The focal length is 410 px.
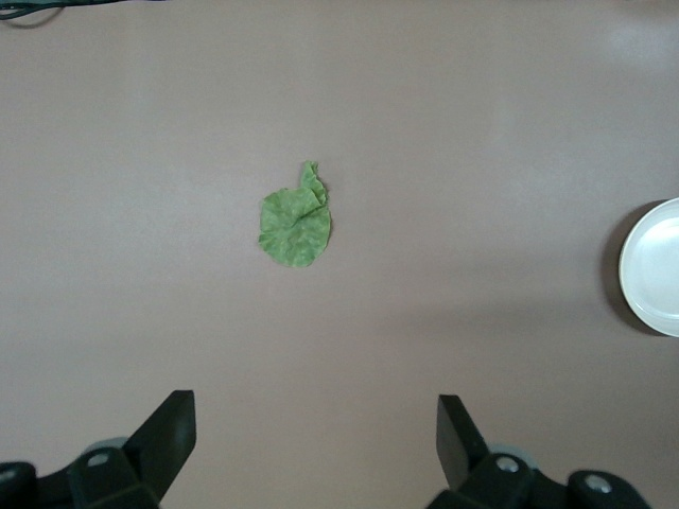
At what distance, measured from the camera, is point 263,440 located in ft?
2.009

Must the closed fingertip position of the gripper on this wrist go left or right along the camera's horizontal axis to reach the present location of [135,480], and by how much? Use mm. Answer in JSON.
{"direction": "left", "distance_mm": 38}

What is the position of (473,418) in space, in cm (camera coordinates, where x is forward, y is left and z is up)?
(60.2, -19.2, -23.4)

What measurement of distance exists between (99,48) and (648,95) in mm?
785

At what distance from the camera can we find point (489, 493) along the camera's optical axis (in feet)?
0.304

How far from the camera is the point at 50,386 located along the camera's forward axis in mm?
615

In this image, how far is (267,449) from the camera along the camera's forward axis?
2.011ft

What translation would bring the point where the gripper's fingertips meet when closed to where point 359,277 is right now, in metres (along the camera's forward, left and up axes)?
(0.434, -0.034, 0.036)

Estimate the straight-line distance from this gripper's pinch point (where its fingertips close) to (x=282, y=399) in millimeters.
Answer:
475

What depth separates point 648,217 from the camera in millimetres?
563

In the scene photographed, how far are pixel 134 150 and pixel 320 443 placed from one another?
0.512 m

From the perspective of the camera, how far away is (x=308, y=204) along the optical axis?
1.888 feet

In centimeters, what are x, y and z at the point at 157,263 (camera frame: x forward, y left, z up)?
(60.3, 27.3, -0.6)

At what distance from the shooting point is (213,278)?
0.603 meters

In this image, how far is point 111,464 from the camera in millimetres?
103

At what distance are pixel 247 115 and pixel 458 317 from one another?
0.422 m

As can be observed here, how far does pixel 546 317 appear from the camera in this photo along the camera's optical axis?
59.4 centimetres

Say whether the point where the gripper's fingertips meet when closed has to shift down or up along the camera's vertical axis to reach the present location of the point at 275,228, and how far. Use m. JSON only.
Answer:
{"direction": "up", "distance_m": 0.106}

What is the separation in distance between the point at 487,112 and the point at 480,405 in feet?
1.389

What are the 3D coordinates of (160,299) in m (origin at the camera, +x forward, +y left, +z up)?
(0.606, 0.269, -0.060)

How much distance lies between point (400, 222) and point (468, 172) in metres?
0.120

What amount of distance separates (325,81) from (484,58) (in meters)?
0.227
